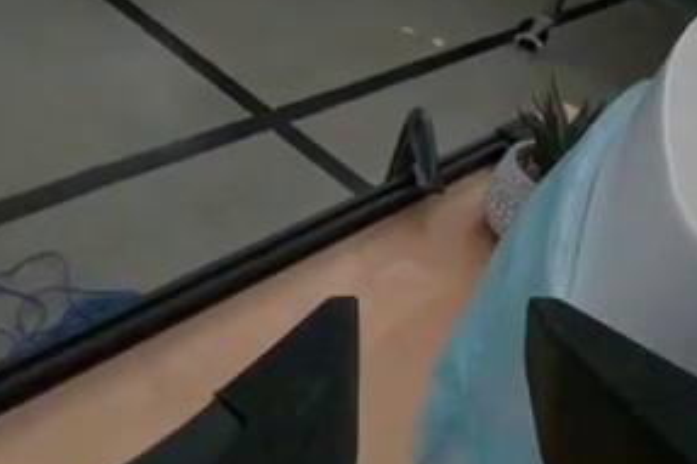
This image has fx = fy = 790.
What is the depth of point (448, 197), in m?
0.683
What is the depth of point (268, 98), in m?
2.289
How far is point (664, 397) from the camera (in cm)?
7.5
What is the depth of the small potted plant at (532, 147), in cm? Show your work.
True size ≈ 11.0 cm
Edges: (483, 209), (567, 105)
Apparent size = √((567 − 483)² + (209 − 105)²) = 134 px
Distance = focal length × true size ÷ apparent size = 790 × 11.0 ÷ 134 = 64.9 cm
